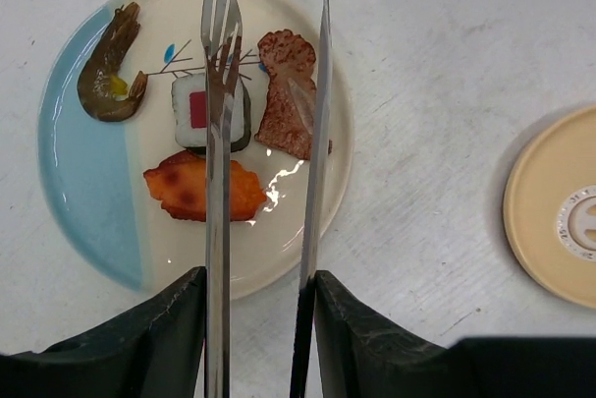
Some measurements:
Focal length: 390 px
The left/right gap between the gripper fingers and the plate located at 551,186 measures 16.1 cm right.
The gap from the gripper tips to the food located at 99,85 is around 18.2 cm.
By my estimate, the plate located at 551,186 is 21.5 cm from the camera.
